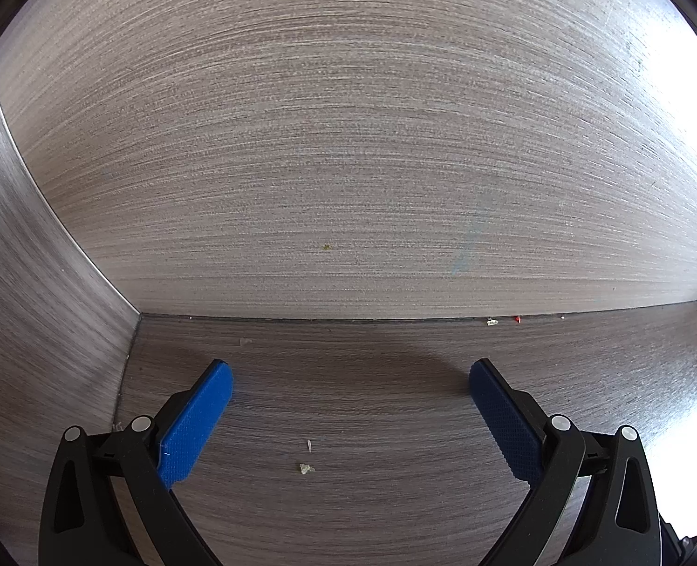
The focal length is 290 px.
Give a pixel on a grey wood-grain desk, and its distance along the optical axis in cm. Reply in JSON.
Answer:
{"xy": [394, 510], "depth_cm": 7.3}

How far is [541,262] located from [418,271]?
0.041 meters

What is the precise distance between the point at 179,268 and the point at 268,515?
0.298 feet

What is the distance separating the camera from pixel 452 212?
0.201 ft

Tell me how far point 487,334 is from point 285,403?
0.082 meters

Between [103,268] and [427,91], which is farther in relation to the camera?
[103,268]

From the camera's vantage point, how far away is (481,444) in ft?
0.273

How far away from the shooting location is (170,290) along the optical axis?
95 mm

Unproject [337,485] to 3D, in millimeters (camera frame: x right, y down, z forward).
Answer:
(-4, 68, 79)

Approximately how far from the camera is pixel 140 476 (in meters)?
0.038

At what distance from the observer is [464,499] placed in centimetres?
7.2

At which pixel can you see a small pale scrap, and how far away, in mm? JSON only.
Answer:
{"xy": [306, 468], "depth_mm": 83}

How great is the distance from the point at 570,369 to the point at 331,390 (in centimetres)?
10.3

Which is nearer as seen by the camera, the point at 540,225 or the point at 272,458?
the point at 540,225

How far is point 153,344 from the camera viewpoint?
4.19 inches

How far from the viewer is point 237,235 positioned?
0.228ft

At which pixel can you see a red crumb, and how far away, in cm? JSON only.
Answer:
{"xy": [516, 320], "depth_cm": 10.6}

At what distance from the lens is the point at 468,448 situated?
0.083 m

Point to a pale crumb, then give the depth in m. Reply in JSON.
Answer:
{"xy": [491, 320], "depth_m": 0.107}

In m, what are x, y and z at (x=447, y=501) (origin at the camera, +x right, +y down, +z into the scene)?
(0.034, 0.075, 0.073)

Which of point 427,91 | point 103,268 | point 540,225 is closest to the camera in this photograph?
point 427,91
